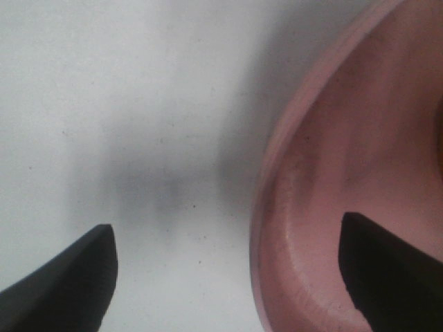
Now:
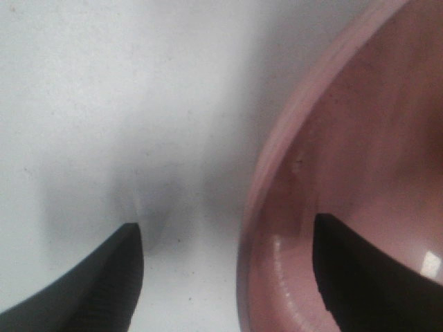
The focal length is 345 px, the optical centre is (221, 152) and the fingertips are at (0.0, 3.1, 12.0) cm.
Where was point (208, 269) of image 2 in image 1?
[219, 234]
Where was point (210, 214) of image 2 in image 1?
[223, 184]
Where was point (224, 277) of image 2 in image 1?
[233, 243]
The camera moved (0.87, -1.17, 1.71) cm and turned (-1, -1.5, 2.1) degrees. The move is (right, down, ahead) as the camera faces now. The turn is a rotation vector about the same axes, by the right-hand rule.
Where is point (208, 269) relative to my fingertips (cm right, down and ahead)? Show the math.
In image 1: (219, 234)
Lens distortion: small
With the camera's turn undone = (219, 234) rotated by (1, 1.5, -2.1) degrees = (231, 228)
Disparity in y = 228 - 269 = -41 px
Pixels from centre = 228 - 152 = 76 px
Depth = (focal length * move down - pixels from centre * move ahead) / disparity = (345 * (-1.17) - 76 * 1.71) / (-41) = (-403.65 - 129.96) / (-41) = -533.61 / (-41) = 13.0 cm
Right of the camera = (x - centre x) * depth / focal length = (208 - 221) * 13.0 / 345 = -0.5 cm
Down from the camera = (y - centre y) * depth / focal length = (269 - 152) * 13.0 / 345 = 4.4 cm
Offset = (right, down, depth) - fingertips = (-0.5, 4.4, 13.0) - (0.0, 3.1, 12.0) = (-0.5, 1.3, 1.0) cm
Between the fingers? maybe
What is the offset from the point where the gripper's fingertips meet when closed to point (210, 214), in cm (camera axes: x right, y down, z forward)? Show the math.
In image 1: (223, 184)
Lens distortion: small
With the camera's turn undone = (223, 184) rotated by (1, 1.5, -2.1) degrees = (233, 178)
Disparity in y = 178 - 214 = -36 px
Pixels from centre = 178 - 152 = 26 px
Depth = (focal length * move down - pixels from centre * move ahead) / disparity = (345 * (-1.17) - 26 * 1.71) / (-36) = (-403.65 - 44.46) / (-36) = -448.11 / (-36) = 12.4 cm
Right of the camera = (x - centre x) * depth / focal length = (210 - 221) * 12.4 / 345 = -0.4 cm
Down from the camera = (y - centre y) * depth / focal length = (214 - 152) * 12.4 / 345 = 2.2 cm
Offset = (right, down, depth) - fingertips = (-0.4, 2.2, 12.4) - (0.0, 3.1, 12.0) = (-0.4, -0.9, 0.4) cm
Between the fingers? maybe
